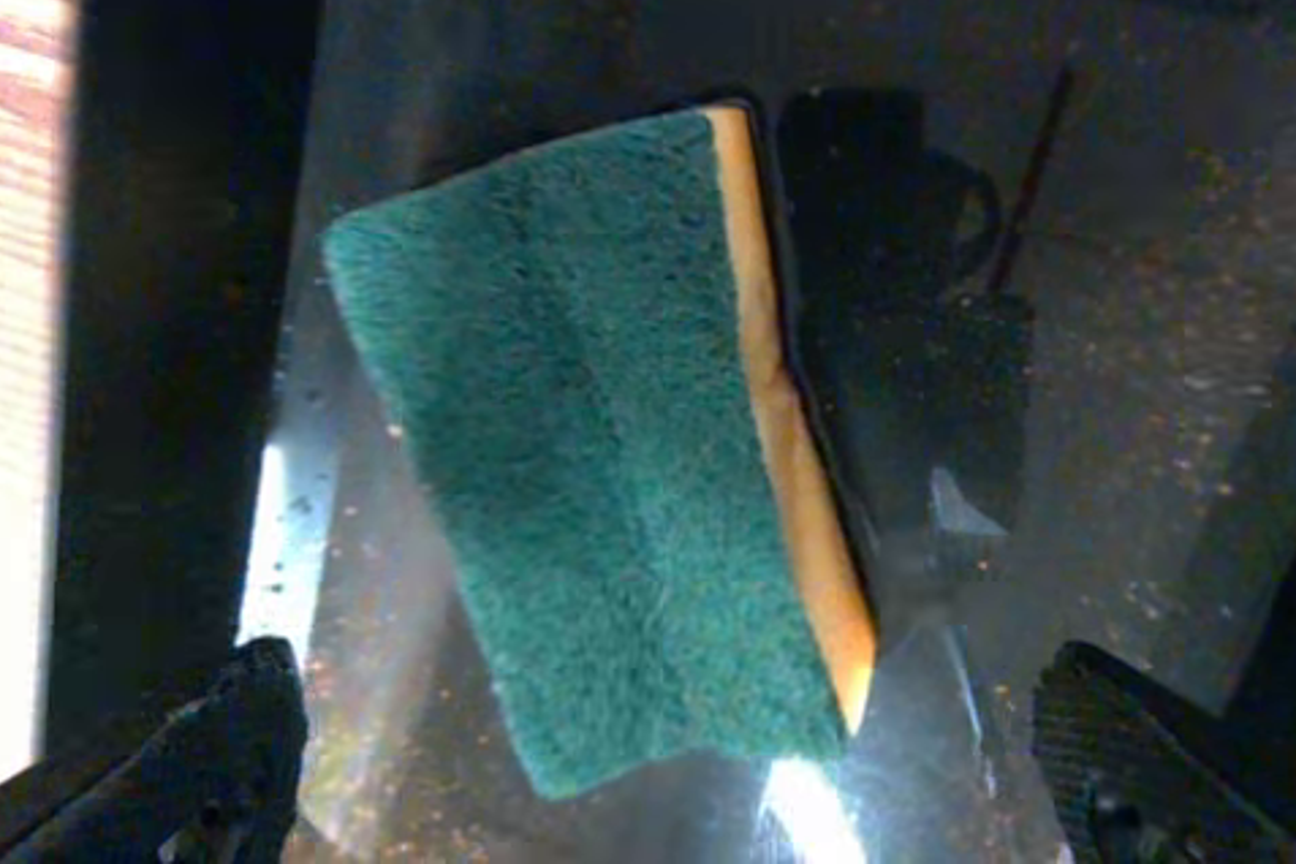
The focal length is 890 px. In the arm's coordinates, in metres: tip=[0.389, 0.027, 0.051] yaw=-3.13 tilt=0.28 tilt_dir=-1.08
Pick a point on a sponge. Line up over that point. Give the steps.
Sponge: pixel (558, 292)
Spot straight below the gripper: (686, 595)
Offset right in the image ≈ -0.017 m
Offset up in the image ≈ 0.040 m
Image right, in the arm's axes = (cos(yaw), sin(yaw)) = (cos(-3.13), sin(-3.13)) = (-1.000, -0.012)
Image up, in the arm's axes = (-sin(yaw), cos(yaw)) = (0.012, -1.000)
Move = offset right × image right + offset up × image up = -0.017 × (-1.000, -0.012) + 0.040 × (0.012, -1.000) = (0.017, -0.040) m
New position = tip + move = (0.389, 0.027) + (0.017, -0.040) = (0.406, -0.013) m
Distance to move = √(0.017² + (-0.040)²) = 0.043 m
Lined up already (within 0.02 m)? 0.043 ≥ 0.02, so no
